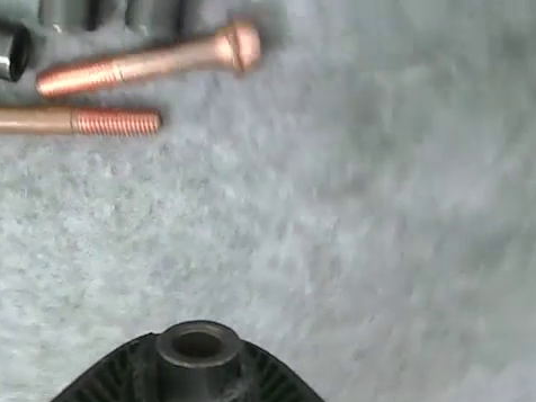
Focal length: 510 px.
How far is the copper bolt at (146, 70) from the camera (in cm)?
17.1
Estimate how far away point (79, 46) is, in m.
0.171
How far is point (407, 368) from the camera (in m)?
0.232
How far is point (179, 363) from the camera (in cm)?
11.4
